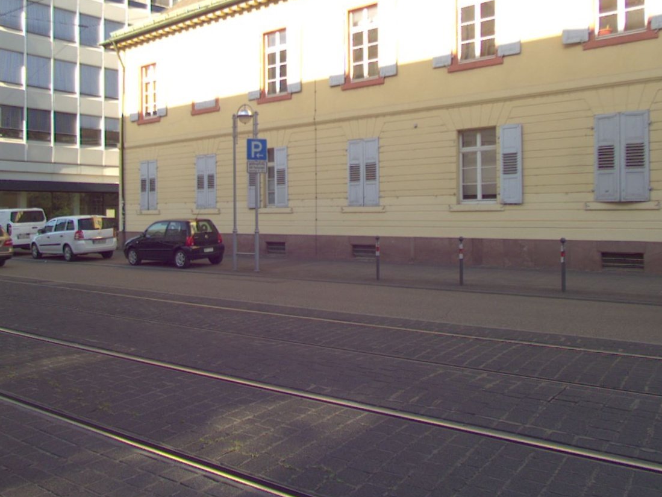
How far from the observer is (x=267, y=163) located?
16.3 meters

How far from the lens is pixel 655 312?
32.6ft

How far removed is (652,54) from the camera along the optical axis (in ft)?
46.5

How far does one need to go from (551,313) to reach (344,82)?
447 inches

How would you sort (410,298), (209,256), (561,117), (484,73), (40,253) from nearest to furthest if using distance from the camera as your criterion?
(410,298), (561,117), (484,73), (209,256), (40,253)

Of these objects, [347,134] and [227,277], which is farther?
[347,134]

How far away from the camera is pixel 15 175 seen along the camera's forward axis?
112 feet

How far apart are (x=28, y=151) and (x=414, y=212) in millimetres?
27086

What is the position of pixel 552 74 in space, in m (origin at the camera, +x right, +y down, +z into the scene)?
(5.47, -4.22, 15.34)

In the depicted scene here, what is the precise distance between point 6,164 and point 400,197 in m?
26.5

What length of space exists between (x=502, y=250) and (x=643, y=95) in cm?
477

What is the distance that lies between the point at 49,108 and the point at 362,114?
2547 centimetres

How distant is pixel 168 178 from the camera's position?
78.1 feet

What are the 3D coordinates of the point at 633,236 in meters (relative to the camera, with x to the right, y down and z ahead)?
(6.91, -0.31, 14.62)

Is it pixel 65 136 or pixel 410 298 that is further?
pixel 65 136

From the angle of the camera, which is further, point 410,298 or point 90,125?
point 90,125

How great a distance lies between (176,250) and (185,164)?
21.6ft

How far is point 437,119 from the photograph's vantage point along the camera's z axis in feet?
56.2

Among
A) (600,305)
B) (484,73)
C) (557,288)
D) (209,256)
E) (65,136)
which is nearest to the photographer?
(600,305)

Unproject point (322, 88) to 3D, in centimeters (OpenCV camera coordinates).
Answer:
(-29, -503, 1927)

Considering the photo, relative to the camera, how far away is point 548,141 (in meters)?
15.5

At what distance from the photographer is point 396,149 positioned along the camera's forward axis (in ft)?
58.7

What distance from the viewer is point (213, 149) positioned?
22.2 meters
